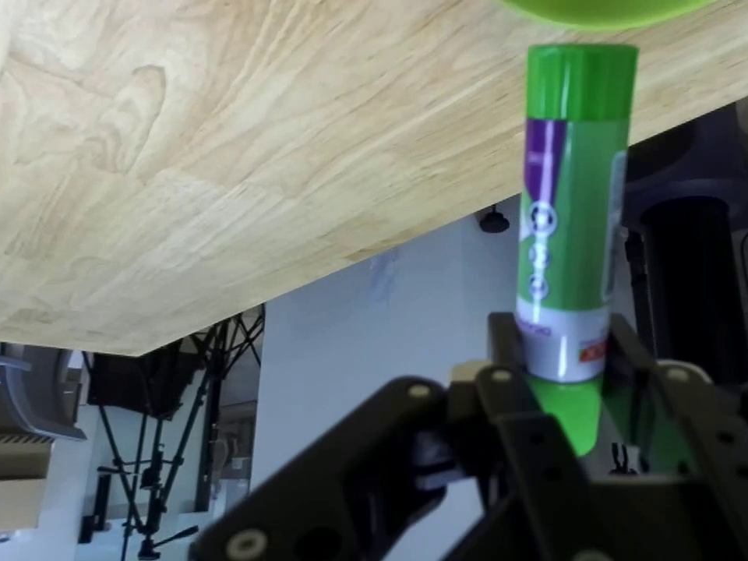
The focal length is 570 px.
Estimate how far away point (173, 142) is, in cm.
38.5
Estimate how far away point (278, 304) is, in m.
2.176
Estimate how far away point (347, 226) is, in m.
0.524
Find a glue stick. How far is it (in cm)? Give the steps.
Pixel: (574, 227)
Edge pixels: (520, 242), (618, 250)
Apparent span = √((618 − 520)² + (250 − 242)²) = 98 px
True span ≈ 2.4 cm
Depth = focal length × true span / apparent span = 570 × 2.4 / 98 = 14.0 cm
